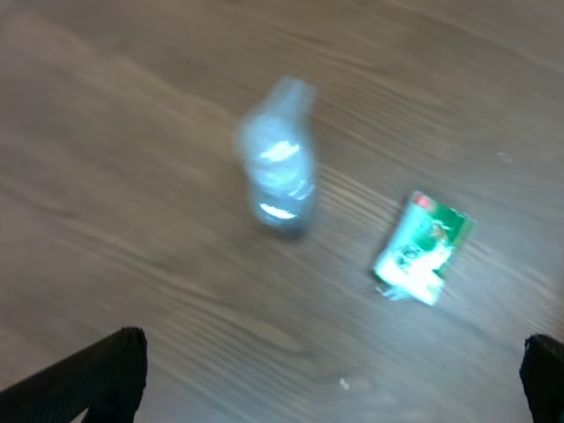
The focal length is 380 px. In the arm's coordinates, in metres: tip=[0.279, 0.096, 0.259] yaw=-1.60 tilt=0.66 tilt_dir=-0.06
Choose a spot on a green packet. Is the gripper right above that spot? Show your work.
Green packet: at (424, 246)
Where the gripper would land: (332, 306)
Offset right in the picture ≈ 0.081 m
Offset up in the picture ≈ 0.053 m
Picture right, in the arm's axes = (cos(yaw), sin(yaw)) = (cos(-1.60), sin(-1.60)) = (-0.029, -1.000)
Picture up, in the arm's axes = (-sin(yaw), cos(yaw)) = (1.000, -0.029)
Move = offset right × picture right + offset up × picture up = 0.081 × (-0.029, -1.000) + 0.053 × (1.000, -0.029) = (0.051, -0.083) m
Goal = tip + move = (0.279, 0.096) + (0.051, -0.083) = (0.330, 0.013) m
Distance to move = √(0.051² + (-0.083)²) = 0.097 m
Lined up (within 0.02 m)? 0.097 ≥ 0.02, so no
